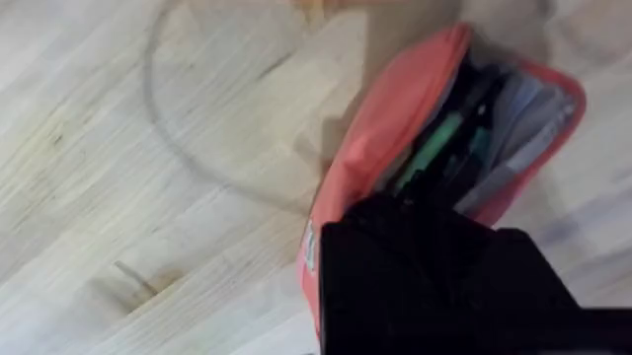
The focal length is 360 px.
**Question:** For point (310, 118) and the bag at pixel (380, 148), how much farther from the camera is the first?
A. 3 centimeters
B. 4 centimeters
C. 6 centimeters
**Answer:** C.

**Question:** For point (52, 246) and the green pen at pixel (434, 148), how much farther from the camera is the first?
A. 8 centimeters
B. 1 centimeter
C. 4 centimeters
D. 2 centimeters
**Answer:** A.

**Question:** how far away is point (544, 222) from the camera in this shot
A. 132 centimeters
B. 62 centimeters
C. 14 centimeters
D. 29 centimeters
**Answer:** D.

**Question:** Which of the two, point (475, 153) or point (151, 257), is further from the camera?
A. point (475, 153)
B. point (151, 257)
**Answer:** B.

**Question:** How far is the green pen at pixel (434, 148) located from the bag at pixel (380, 148)?
A. 10 centimeters
B. 5 centimeters
**Answer:** B.

**Question:** camera to point (198, 41) distance pls
A. 12 centimeters
B. 52 centimeters
C. 25 centimeters
**Answer:** C.

**Question:** Measure the straight-line distance from point (198, 41) to point (22, 112).
A. 7 centimeters
B. 63 centimeters
C. 30 centimeters
D. 15 centimeters
**Answer:** D.

